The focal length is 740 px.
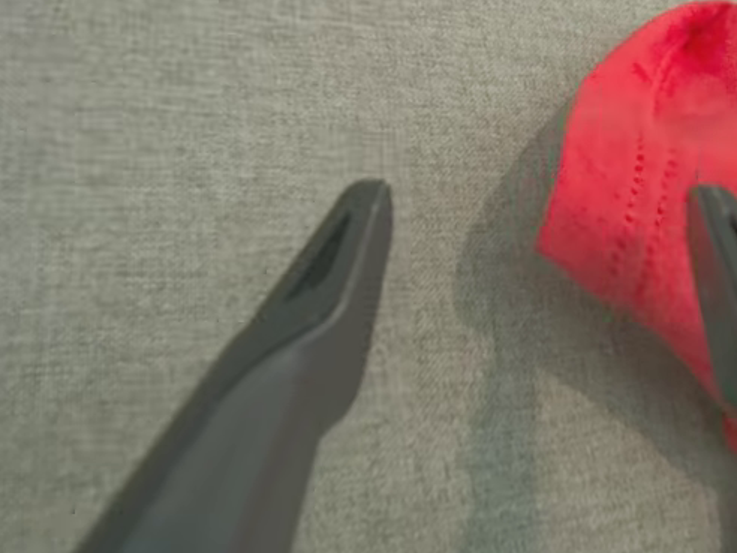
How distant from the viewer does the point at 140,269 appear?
5.30 inches

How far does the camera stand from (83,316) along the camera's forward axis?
130 mm

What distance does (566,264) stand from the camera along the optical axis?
5.21 inches

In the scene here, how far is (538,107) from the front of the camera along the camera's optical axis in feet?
0.557

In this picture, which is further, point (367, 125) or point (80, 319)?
point (367, 125)

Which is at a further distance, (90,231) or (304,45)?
(304,45)

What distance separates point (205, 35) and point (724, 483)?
142 mm

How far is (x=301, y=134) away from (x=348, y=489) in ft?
0.223

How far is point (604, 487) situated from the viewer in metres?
0.142

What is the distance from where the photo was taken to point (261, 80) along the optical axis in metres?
0.153

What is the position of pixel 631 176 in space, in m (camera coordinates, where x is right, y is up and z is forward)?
(0.047, 0.018, 0.126)

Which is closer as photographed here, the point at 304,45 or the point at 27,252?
the point at 27,252

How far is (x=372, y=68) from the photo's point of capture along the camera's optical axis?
0.528 feet

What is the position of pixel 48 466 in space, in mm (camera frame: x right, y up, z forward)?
(-46, -27, 122)

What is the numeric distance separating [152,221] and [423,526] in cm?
7.1

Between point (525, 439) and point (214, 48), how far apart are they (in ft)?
0.327

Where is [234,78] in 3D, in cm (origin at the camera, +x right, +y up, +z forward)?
(-2.7, 4.0, 15.2)

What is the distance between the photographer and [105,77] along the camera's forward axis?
0.477ft

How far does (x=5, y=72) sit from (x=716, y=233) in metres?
0.125

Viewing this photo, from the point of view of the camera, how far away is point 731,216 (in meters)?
0.088

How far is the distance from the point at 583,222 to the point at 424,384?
0.042 m
